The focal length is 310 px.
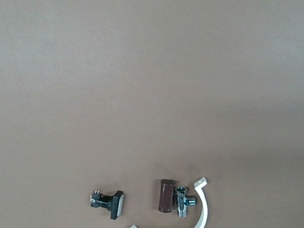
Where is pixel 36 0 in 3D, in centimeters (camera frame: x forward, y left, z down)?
(56.9, 21.2, -20.8)

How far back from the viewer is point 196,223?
2.042ft

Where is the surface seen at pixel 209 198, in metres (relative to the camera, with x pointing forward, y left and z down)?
(0.617, -0.117, 0.171)

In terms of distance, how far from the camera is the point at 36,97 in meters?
0.59

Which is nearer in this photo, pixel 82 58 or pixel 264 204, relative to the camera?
pixel 82 58

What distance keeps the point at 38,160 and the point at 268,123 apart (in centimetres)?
45.9

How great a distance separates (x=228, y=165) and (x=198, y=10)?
298 mm

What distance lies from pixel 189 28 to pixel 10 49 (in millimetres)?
337

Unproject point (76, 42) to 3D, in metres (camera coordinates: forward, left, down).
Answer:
(0.579, 0.141, -0.133)

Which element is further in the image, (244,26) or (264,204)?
(264,204)

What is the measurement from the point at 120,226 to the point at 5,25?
0.45 meters

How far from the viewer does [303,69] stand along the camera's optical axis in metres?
0.59

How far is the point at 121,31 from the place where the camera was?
1.894 ft

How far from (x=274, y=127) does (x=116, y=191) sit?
1.100ft

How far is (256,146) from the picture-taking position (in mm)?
605

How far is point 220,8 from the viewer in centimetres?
57.4

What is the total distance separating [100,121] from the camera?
597mm

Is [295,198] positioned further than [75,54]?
Yes

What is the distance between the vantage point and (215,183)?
613 millimetres

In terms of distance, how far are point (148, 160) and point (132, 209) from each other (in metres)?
0.11

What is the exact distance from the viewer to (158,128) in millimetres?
600
